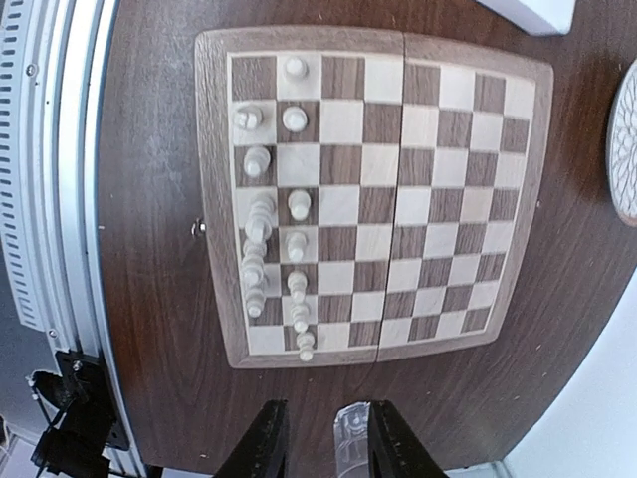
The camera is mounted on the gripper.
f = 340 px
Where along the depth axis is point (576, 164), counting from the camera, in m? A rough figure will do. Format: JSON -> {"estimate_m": 0.29}
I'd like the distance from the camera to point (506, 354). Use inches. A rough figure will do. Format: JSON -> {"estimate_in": 15}
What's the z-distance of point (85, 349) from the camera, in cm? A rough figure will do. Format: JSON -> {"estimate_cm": 30}
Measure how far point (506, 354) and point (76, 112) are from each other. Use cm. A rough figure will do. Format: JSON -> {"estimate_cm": 54}
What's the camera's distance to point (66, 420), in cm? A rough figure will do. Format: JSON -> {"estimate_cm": 28}
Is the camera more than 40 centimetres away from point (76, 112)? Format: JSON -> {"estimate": false}
